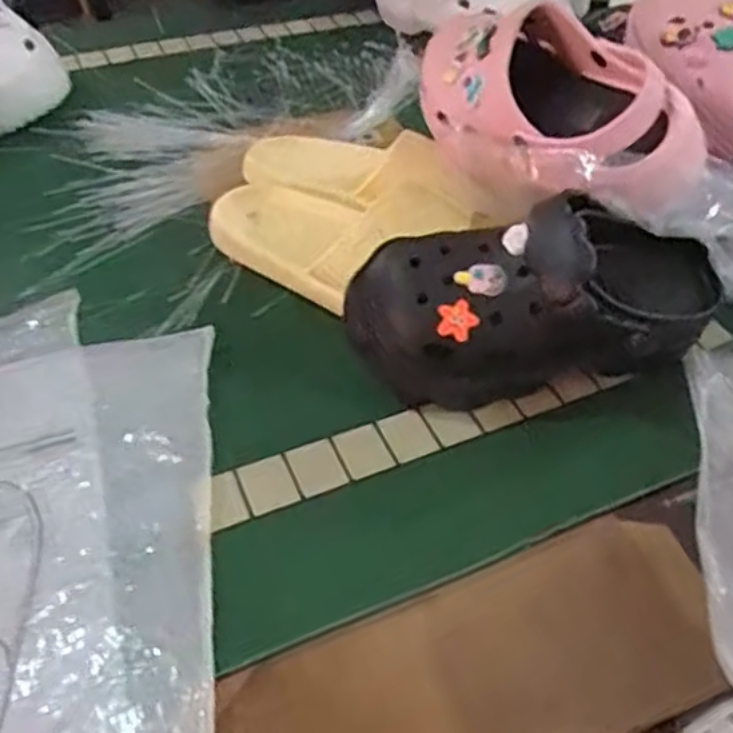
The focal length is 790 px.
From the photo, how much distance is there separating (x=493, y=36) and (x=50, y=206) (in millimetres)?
412

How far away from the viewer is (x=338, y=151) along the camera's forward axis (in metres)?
0.740

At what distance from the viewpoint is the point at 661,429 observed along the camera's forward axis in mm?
512

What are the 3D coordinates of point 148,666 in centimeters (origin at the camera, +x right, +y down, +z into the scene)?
(-10.4, 14.6, 40.8)

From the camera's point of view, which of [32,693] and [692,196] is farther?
[692,196]

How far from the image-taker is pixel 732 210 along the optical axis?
1.611ft

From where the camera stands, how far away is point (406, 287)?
0.498 m

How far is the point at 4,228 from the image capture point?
70.6 centimetres

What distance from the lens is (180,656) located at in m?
0.409

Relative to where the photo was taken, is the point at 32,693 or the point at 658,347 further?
the point at 658,347

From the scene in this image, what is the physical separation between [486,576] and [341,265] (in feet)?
0.848

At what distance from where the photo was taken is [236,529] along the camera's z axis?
1.565 ft

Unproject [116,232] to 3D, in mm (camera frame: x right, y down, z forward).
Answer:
(-209, -114, 696)

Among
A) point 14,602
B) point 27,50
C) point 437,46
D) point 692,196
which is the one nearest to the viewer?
point 14,602

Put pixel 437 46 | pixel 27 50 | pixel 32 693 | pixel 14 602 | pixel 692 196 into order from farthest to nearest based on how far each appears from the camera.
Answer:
pixel 27 50, pixel 437 46, pixel 692 196, pixel 14 602, pixel 32 693

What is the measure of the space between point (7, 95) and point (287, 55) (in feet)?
0.987

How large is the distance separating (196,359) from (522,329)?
22.5cm

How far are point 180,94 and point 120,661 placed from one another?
2.140 feet

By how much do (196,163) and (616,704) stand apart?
1.948ft

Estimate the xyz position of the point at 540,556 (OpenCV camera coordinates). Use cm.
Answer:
(10.1, 10.9, 45.4)

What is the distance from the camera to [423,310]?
1.606 feet

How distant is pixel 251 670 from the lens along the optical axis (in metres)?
0.414

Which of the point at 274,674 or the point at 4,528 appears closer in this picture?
the point at 274,674
